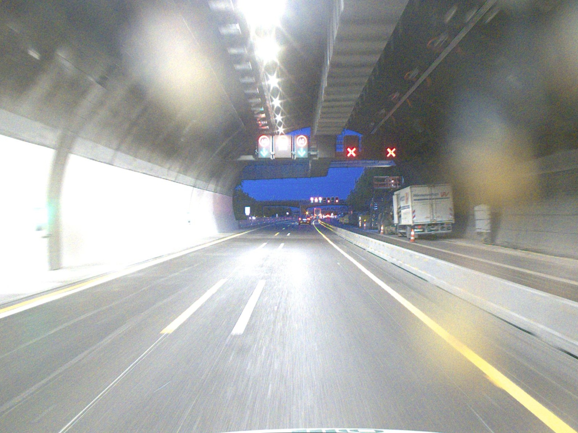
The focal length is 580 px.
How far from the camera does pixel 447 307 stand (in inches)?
380

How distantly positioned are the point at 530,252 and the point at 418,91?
978 cm

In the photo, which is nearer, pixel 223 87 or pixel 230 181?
pixel 223 87

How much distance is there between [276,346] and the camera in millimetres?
6926

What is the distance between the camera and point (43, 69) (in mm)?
12385

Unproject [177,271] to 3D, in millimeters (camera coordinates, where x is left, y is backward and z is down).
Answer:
(2975, -15618, 1404)

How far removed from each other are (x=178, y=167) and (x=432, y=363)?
24.0 meters

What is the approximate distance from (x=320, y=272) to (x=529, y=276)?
5353mm

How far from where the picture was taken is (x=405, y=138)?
1550 inches

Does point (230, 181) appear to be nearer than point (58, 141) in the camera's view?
No

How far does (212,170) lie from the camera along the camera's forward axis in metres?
37.8

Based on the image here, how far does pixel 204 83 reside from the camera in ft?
72.3

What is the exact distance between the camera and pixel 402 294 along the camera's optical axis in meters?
11.3

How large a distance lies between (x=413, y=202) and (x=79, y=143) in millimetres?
22989

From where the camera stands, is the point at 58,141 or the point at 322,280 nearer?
the point at 322,280

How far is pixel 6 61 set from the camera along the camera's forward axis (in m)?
11.0

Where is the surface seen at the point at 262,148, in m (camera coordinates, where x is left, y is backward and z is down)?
(1.78, -39.67, -4.40)

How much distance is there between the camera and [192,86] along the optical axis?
2157cm

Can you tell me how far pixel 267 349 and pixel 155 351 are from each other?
125 cm

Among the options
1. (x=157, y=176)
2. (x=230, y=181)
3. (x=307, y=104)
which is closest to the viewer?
(x=157, y=176)

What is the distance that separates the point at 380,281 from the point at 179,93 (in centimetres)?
1117

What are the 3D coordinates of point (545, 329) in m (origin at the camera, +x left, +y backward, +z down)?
(-3.16, -7.11, 1.33)

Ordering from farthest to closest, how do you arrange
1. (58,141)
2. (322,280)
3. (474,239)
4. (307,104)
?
(307,104), (474,239), (58,141), (322,280)
